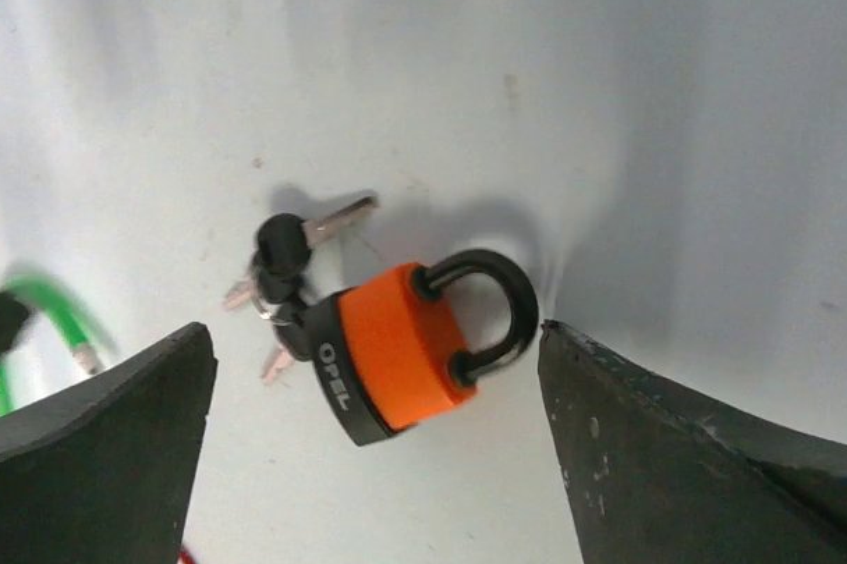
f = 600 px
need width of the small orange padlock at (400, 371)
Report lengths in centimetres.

4.0 cm

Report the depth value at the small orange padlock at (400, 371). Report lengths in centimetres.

16.1 cm

